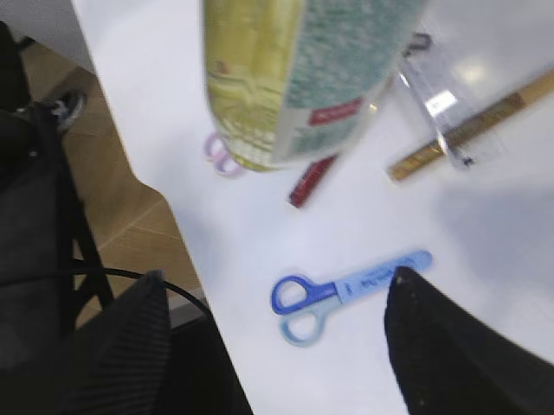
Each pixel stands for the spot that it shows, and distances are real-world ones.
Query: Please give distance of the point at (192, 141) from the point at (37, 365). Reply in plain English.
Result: approx 36.4 cm
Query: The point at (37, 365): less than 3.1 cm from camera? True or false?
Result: false
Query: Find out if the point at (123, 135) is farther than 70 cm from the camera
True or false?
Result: false
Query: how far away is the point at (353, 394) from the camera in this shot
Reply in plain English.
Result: 29.7 cm.
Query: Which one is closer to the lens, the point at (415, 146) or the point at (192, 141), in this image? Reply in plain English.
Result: It's the point at (415, 146).
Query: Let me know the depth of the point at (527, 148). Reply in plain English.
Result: 28.5 cm from the camera.
